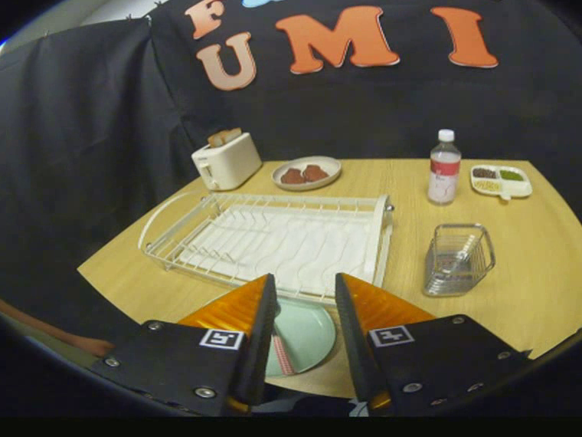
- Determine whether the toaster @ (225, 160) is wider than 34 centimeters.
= No
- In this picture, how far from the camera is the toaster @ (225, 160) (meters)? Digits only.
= 0.637
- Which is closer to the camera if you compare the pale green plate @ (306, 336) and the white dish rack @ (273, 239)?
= pale green plate
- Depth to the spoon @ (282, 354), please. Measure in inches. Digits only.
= 9.0
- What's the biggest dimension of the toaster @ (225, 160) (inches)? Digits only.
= 7.9
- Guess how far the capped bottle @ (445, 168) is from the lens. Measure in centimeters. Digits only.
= 36.5
